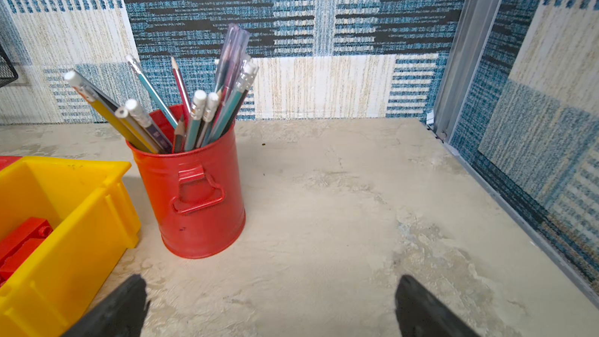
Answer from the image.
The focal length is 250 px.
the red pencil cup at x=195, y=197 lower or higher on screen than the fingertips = higher
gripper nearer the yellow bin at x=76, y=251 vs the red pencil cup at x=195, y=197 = the red pencil cup
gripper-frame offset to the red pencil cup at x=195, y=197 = 6.0 cm to the left; 3.9 cm down; 11.0 cm forward
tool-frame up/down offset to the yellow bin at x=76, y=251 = 6.2 cm down
